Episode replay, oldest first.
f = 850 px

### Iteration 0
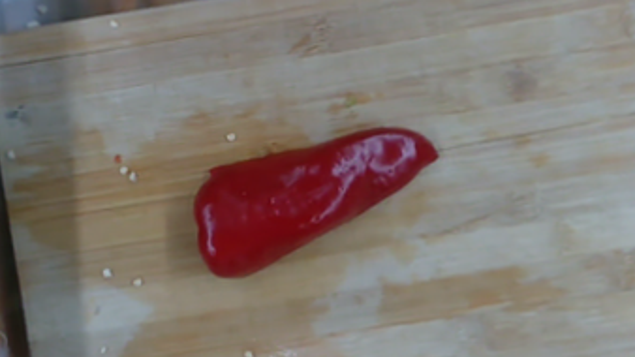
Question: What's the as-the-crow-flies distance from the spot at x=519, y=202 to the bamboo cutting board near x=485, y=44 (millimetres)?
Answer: About 81 mm


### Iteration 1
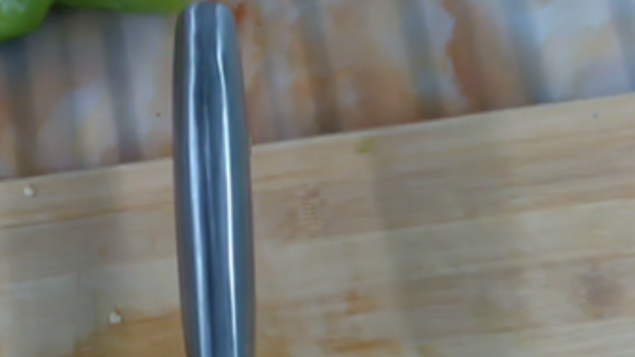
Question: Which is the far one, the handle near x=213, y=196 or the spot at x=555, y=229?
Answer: The spot at x=555, y=229

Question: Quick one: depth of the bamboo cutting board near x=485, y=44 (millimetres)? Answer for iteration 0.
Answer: About 438 mm

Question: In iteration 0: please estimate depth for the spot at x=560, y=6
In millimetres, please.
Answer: About 441 mm

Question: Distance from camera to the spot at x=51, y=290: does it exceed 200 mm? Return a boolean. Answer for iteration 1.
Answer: True

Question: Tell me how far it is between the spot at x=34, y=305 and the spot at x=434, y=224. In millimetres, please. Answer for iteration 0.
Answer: About 209 mm

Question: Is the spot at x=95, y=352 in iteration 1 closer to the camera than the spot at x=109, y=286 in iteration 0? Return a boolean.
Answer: True

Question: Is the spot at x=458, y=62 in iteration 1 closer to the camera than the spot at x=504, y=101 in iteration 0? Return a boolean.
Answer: True

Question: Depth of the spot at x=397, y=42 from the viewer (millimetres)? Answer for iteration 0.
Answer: About 435 mm

